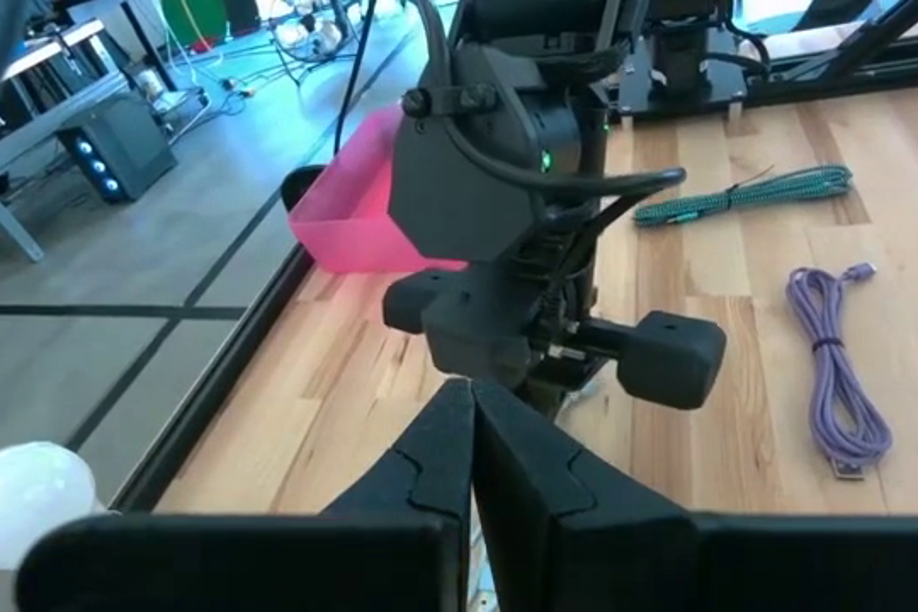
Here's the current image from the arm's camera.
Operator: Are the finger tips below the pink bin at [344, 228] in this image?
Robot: Yes.
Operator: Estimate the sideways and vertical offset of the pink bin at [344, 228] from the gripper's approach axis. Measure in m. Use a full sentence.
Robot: The alignment correction needed for the pink bin at [344, 228] in the tool frame is 0.084 m left and 0.048 m down.
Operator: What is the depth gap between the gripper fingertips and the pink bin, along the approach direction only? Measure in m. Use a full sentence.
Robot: Along the tool axis, the pink bin sits beyond the tool tip by 0.414 m.
